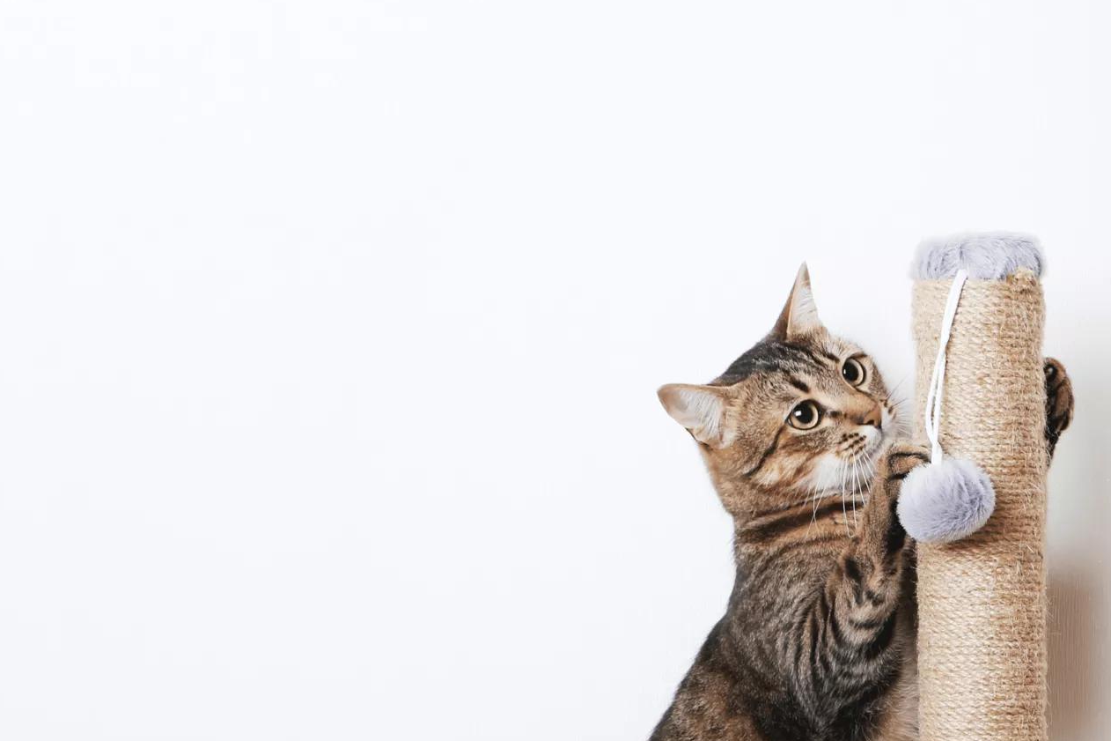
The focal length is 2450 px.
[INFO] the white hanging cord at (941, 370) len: 0.11m
